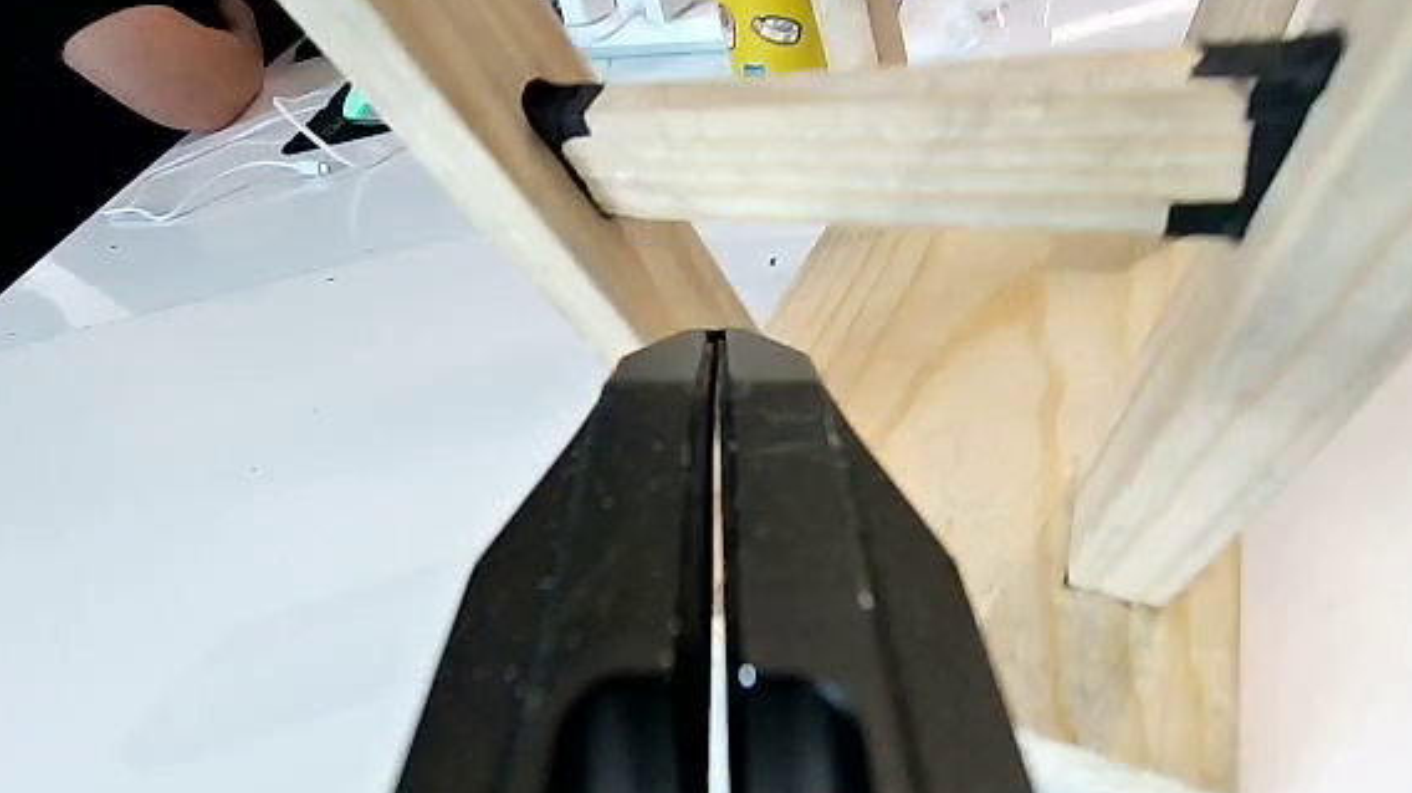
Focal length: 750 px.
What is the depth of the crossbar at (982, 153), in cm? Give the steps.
Real span ≈ 9.6 cm
Edge pixels: (577, 180), (1299, 133)
Apparent span = √((1299 - 577)² + (180 - 133)²) = 724 px
Depth = focal length · real span / apparent span = 750 · 9.6 / 724 = 9.9 cm
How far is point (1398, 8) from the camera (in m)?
0.066
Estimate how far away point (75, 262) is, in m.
0.530
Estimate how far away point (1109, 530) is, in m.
0.141
